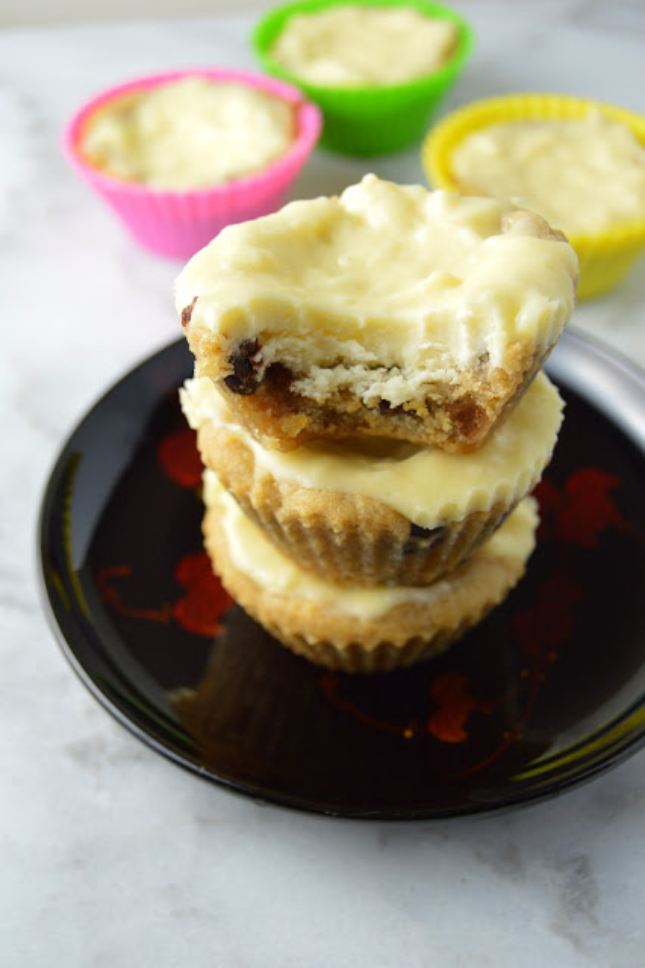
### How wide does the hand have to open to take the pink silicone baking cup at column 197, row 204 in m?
0.061 m

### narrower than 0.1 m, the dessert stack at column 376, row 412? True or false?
true

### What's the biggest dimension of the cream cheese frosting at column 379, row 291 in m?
0.069 m

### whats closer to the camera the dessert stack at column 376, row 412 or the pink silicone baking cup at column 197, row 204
the dessert stack

